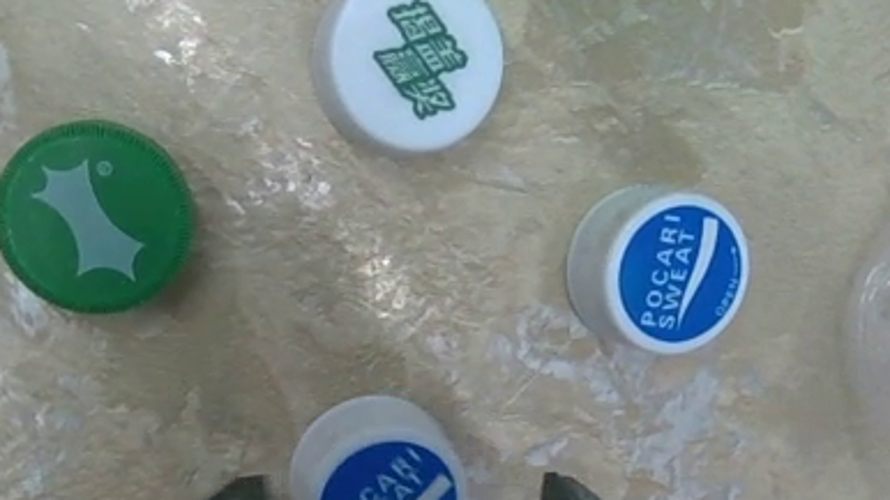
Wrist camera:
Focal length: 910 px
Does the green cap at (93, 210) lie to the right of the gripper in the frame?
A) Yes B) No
B)
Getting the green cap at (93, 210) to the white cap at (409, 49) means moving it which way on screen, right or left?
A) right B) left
A)
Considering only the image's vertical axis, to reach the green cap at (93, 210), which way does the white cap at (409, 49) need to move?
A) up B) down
B)
